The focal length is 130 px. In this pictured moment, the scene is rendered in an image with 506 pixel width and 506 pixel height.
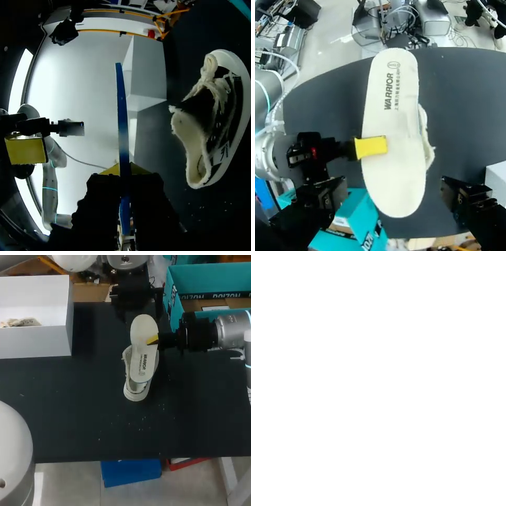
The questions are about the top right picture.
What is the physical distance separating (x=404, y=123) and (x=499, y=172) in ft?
1.051

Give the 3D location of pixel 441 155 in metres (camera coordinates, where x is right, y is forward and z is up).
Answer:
(0.168, 0.323, -0.083)

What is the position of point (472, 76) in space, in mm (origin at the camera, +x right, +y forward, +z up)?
(259, 284, 149)

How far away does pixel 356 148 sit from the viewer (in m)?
0.145

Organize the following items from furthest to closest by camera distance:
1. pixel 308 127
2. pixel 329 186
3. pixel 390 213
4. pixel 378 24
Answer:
pixel 378 24 > pixel 308 127 > pixel 390 213 > pixel 329 186

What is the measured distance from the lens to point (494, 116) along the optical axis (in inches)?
10.65

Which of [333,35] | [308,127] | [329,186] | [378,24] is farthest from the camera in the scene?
[333,35]

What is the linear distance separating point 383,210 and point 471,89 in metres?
0.362

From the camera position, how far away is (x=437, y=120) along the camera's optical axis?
0.321 metres

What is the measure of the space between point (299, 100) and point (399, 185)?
0.508 meters

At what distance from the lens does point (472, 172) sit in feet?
0.975

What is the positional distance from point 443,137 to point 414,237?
0.416 metres

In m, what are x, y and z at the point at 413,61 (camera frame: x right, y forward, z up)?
(0.044, 0.158, 0.089)

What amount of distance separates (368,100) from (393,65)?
6.0cm

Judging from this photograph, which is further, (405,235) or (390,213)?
(405,235)

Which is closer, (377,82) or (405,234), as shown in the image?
(377,82)

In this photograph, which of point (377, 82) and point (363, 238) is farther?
point (363, 238)

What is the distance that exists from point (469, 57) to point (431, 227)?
1.965 feet

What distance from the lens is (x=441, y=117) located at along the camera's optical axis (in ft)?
1.044

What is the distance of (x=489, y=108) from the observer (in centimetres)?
27.5

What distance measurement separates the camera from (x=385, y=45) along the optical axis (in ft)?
3.209

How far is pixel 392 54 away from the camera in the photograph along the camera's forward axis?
6.49 inches

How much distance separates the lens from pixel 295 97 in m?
0.465
